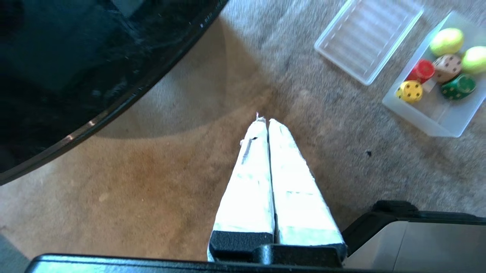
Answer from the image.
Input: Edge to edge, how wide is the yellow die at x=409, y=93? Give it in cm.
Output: 5.8 cm
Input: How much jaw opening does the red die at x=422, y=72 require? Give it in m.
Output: 0.047 m
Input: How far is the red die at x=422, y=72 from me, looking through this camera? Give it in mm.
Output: 617 mm
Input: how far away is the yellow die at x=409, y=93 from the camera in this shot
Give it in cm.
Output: 61.0 cm
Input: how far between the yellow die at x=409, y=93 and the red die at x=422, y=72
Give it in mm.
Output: 68 mm
